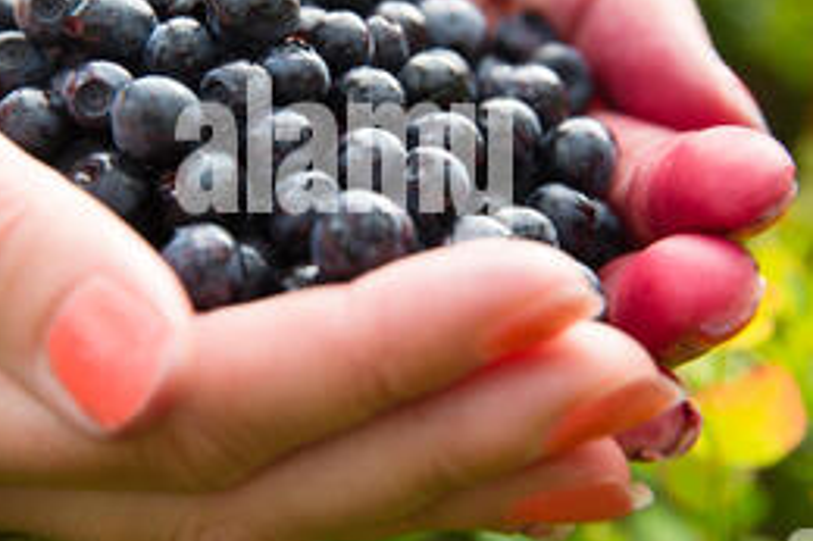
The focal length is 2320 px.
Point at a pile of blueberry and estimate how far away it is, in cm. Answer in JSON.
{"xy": [276, 76], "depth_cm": 25.8}
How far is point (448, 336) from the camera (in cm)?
21.0
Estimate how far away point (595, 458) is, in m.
0.226
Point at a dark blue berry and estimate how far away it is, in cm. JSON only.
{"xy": [361, 236], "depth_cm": 23.1}
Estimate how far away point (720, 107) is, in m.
0.272
